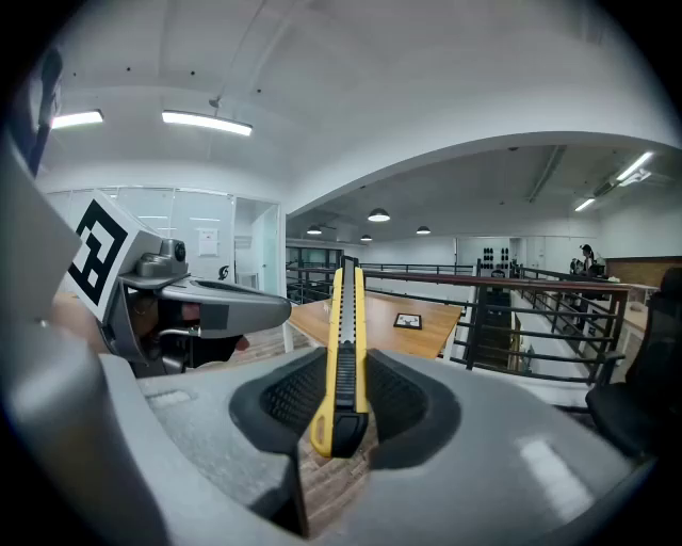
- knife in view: 1.
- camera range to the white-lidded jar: Not in frame.
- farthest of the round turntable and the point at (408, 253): Can't see any round turntable.
